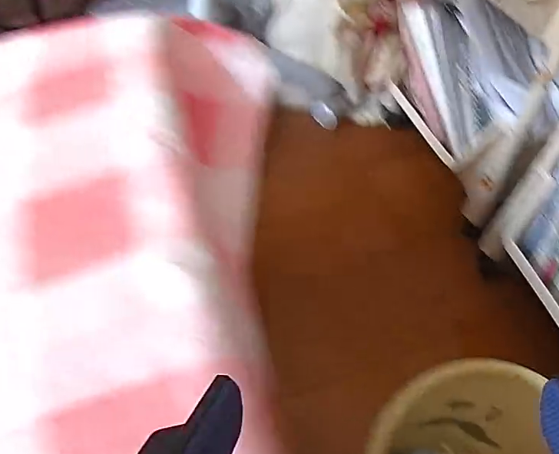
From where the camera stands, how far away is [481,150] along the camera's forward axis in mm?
667

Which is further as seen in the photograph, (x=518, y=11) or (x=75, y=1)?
(x=75, y=1)

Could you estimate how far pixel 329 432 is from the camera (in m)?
0.531

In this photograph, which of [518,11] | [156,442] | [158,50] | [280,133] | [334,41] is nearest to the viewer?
[156,442]

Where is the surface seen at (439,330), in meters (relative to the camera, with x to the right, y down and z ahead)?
(0.223, 0.147, 0.628)

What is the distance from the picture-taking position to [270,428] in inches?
6.31

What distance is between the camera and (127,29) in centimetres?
30.6

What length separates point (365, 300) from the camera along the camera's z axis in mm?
655

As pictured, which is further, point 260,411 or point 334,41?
point 334,41

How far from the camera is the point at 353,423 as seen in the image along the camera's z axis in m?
0.539

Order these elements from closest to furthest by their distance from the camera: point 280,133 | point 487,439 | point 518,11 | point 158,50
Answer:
point 158,50
point 487,439
point 518,11
point 280,133

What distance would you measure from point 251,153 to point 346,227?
437 millimetres

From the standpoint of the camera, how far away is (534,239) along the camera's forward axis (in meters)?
0.601

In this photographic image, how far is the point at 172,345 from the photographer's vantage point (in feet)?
0.547

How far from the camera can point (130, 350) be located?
0.540 feet

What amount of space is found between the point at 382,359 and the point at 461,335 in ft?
0.421

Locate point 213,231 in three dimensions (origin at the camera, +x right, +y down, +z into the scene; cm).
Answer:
(-3.1, 0.2, 21.9)

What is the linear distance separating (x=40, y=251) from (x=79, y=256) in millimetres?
21

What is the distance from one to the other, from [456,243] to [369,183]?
0.597ft

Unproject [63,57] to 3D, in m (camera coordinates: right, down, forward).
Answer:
(-0.152, -0.113, 0.284)

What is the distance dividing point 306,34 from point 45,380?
2.538 feet

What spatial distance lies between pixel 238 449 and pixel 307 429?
42.3cm

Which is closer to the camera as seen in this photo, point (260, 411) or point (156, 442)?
point (156, 442)
